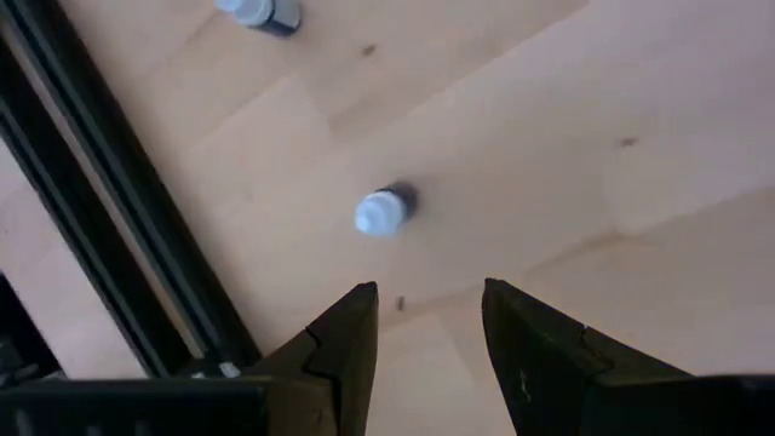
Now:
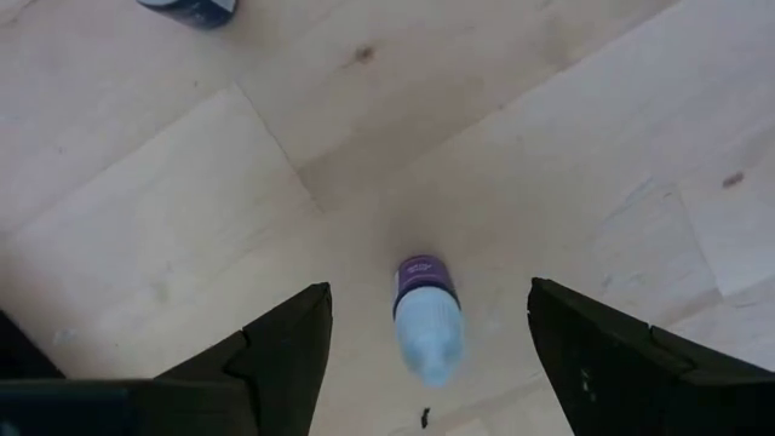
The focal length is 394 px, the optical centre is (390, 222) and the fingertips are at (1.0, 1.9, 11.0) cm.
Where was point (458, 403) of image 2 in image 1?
[424, 296]
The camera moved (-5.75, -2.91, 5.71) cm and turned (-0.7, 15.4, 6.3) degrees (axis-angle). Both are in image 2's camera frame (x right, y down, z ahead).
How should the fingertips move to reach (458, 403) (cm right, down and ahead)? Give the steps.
In image 1: (424, 296)
Lens distortion: small
Without the rotation = (424, 296) rotated by (0.7, -15.4, -6.3) degrees = (325, 293)
Shift in x = 325 − 458 = -133 px
Pixels from centre = 325 − 390 = -65 px
Depth = (focal length × move right − pixels from centre × move ahead) / shift = (394 × (-5.75) − (-65) × 5.71) / (-133) = (-2265.5 − (-371.15)) / (-133) = -1894.35 / (-133) = 14.2 cm
Right of the camera = (x − centre x) × depth / focal length = (458 − 390) × 14.2 / 394 = 2.5 cm
Down from the camera = (y − centre y) × depth / focal length = (403 − 222) × 14.2 / 394 = 6.5 cm
Offset = (right, down, depth) − fingertips = (2.5, 6.5, 14.2) − (1.0, 1.9, 11.0) = (1.5, 4.6, 3.2) cm
Between the fingers? no
